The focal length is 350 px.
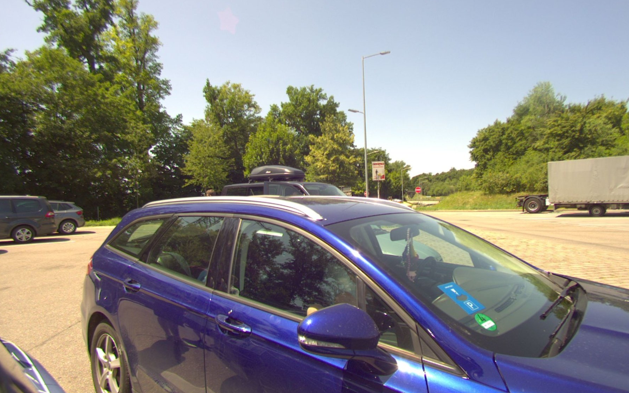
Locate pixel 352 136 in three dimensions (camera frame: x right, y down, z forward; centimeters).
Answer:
(260, -399, 2419)

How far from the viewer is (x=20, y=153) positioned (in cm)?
2431

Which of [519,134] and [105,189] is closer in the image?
[105,189]

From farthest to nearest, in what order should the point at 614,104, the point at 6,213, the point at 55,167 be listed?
the point at 614,104 → the point at 55,167 → the point at 6,213

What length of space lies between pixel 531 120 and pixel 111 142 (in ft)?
152

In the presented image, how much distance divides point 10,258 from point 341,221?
1096 centimetres

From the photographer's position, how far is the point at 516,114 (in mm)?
48993

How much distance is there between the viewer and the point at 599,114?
39533 millimetres

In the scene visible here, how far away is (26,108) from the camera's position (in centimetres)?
2487

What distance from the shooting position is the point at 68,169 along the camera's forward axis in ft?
79.0

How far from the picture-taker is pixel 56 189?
929 inches

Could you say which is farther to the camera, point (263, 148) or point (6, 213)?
point (263, 148)

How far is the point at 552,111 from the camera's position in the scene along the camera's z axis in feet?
141

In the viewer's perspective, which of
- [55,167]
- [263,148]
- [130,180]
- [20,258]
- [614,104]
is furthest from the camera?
[614,104]

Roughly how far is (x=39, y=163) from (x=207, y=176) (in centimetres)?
1235

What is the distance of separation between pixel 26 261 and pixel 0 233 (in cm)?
494

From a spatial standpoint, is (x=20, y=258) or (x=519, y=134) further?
(x=519, y=134)

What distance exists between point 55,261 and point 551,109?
49706mm

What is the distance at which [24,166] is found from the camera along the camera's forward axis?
22.7 m

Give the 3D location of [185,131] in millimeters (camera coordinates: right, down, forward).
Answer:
(-15428, -7522, 41725)

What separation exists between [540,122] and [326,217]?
166ft

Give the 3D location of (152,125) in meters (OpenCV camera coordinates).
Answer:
(-16.47, -6.98, 35.53)

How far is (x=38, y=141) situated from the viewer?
2307 cm
